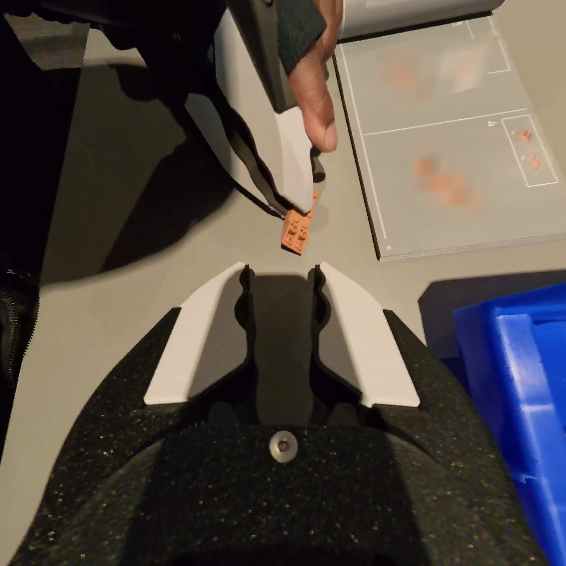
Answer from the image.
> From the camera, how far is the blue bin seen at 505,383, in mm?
92
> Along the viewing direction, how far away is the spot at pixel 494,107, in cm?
17.1
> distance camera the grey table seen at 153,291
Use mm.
164
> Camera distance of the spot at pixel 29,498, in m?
0.141
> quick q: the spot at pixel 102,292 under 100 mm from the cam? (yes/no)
no
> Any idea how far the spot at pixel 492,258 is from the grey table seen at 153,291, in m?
0.224
